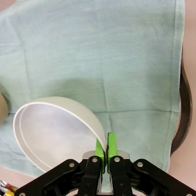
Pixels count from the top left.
The distance between the camera and the white bowl seen at [54, 135] comes out to 17.5 centimeters.
Pixel [67, 127] appears at a camera distance of 17.0 centimeters.
In terms of distance to the camera, between pixel [4, 144] and pixel [131, 149] the larger belongs to pixel [4, 144].
The distance between the lens and pixel [127, 20] is 14.4 centimeters.
From where the picture was taken, the teal mat seen at [94, 53] is about 16.6 centimeters away.
From the lens, pixel [109, 108] is about 18.6 centimeters away.
Between pixel [31, 58] and pixel [125, 174], the more distant from the lens is pixel [31, 58].
